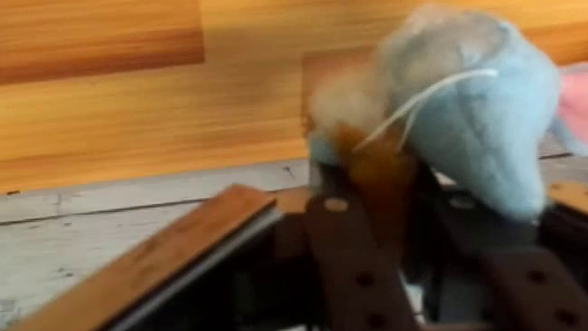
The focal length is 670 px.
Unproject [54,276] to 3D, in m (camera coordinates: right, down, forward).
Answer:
(-0.078, 0.036, 0.217)

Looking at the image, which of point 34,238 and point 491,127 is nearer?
point 491,127

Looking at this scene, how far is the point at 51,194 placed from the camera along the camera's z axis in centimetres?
23.4

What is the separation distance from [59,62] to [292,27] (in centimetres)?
7.1

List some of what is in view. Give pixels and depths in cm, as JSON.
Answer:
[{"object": "blue toy", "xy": [483, 114], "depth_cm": 12.9}]

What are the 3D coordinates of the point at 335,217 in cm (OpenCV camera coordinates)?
(0.7, 0.9, 12.2)

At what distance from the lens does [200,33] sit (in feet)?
0.64

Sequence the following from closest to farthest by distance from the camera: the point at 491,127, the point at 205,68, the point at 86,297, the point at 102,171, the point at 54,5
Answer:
the point at 86,297
the point at 491,127
the point at 54,5
the point at 205,68
the point at 102,171

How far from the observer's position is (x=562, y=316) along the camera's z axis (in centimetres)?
9.4

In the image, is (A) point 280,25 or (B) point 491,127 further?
(A) point 280,25

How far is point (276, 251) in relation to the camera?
122 millimetres

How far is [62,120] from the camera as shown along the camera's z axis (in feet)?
0.70

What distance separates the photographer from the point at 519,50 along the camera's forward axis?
5.25 inches

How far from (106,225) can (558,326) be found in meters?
0.17

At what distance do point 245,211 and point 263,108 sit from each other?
104 millimetres

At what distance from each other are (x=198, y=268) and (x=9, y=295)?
0.435ft

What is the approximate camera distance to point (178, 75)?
0.678 ft

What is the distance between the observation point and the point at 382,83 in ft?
0.47
